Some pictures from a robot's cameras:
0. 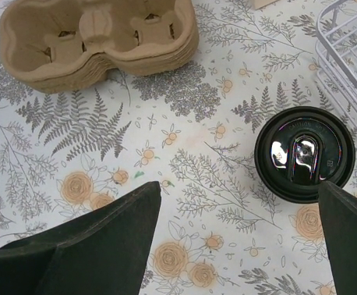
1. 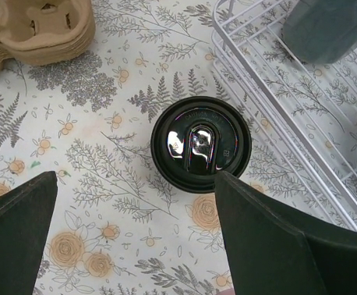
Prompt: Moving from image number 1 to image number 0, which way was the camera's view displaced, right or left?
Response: Left.

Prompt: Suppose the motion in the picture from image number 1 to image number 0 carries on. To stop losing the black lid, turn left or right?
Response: Right.

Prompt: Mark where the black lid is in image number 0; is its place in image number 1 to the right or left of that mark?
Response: Left.

